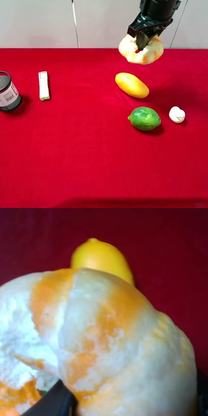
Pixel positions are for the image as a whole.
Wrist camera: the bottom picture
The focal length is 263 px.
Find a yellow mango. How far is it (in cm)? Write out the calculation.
Location: (101, 257)
Edge pixels: (75, 250), (129, 266)
Size in pixels = sqrt((129 - 75)^2 + (266 - 250)^2) = 56 px
Actual size: about 5.2 cm
Distance from the camera = focal length * actual size / size in pixels = 263 * 5.2 / 56 = 24.4 cm
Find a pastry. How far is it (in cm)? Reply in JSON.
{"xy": [96, 346], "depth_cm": 8.0}
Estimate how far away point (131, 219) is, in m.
0.270
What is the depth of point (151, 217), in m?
0.271
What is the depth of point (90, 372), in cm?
8.0
